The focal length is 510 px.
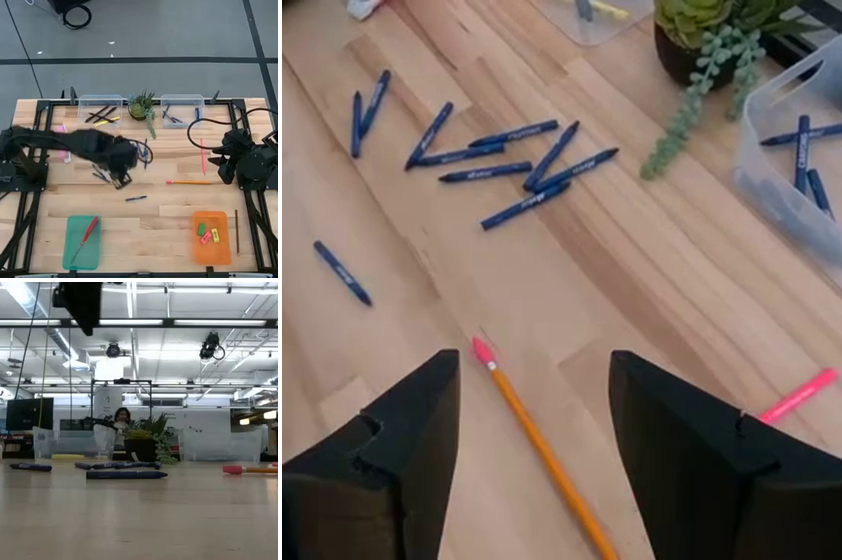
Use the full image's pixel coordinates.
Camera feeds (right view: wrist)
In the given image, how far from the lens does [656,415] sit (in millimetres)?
86

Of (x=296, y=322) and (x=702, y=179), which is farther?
(x=702, y=179)

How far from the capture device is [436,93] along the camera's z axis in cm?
51.6

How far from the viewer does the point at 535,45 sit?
1.759ft

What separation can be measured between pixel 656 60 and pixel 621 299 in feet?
0.850

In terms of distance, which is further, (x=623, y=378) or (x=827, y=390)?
(x=827, y=390)

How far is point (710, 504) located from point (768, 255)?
1.281 feet

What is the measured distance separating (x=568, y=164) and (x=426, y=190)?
0.136 m

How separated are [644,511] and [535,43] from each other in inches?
21.04

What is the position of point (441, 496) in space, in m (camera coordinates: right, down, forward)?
(-0.021, 0.037, 0.084)

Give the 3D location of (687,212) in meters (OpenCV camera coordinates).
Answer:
(0.105, -0.058, 0.449)

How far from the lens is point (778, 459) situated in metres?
0.066

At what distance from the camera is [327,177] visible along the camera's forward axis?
47.8 cm

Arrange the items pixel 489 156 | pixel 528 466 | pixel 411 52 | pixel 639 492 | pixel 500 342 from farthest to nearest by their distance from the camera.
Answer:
pixel 411 52, pixel 489 156, pixel 500 342, pixel 528 466, pixel 639 492

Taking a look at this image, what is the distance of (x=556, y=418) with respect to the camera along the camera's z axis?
1.247 ft

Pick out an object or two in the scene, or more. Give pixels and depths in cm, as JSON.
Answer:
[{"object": "orange pencil", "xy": [535, 436], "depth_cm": 37.2}]

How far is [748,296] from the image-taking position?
41.8 cm

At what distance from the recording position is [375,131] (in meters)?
0.499
